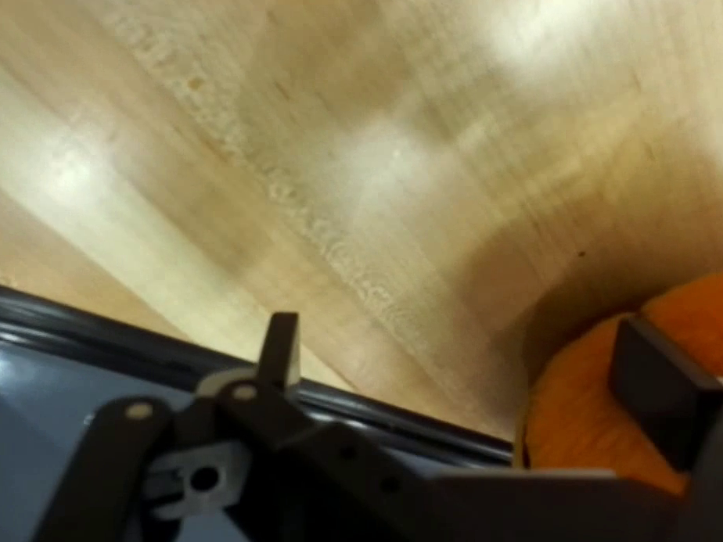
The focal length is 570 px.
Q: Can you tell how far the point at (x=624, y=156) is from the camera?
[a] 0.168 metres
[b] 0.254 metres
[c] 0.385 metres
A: a
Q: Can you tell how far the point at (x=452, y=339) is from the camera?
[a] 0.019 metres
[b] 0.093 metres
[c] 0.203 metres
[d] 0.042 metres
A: c
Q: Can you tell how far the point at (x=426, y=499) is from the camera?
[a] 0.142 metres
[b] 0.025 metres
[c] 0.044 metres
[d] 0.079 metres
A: d
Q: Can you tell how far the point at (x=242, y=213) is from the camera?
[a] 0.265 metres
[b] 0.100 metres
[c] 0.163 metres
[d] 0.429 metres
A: c
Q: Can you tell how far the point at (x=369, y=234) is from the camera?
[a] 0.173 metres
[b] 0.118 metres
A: a
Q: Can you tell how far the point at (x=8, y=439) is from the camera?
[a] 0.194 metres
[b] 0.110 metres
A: a
